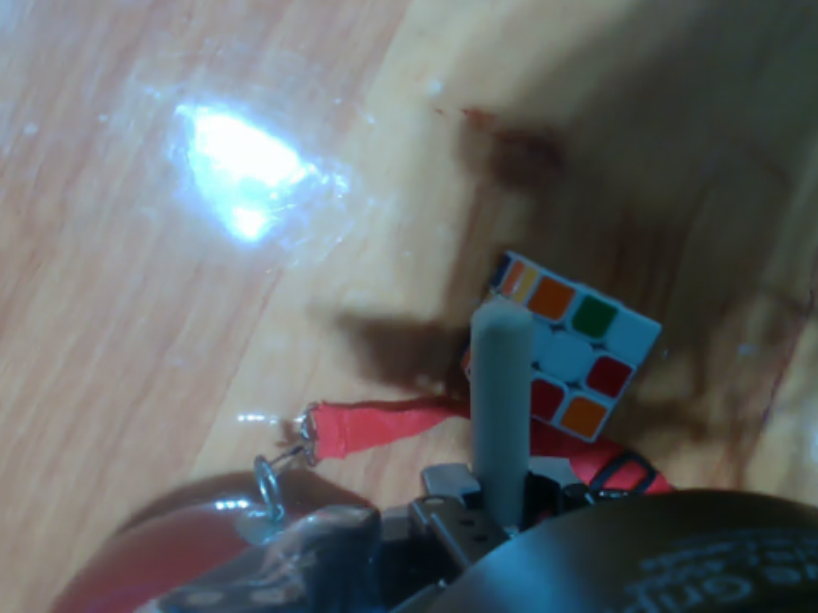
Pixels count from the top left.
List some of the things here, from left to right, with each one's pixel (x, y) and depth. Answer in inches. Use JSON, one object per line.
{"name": "red lanyard", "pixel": [339, 431], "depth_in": 14.2}
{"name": "rubik's cube", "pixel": [588, 346], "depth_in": 11.9}

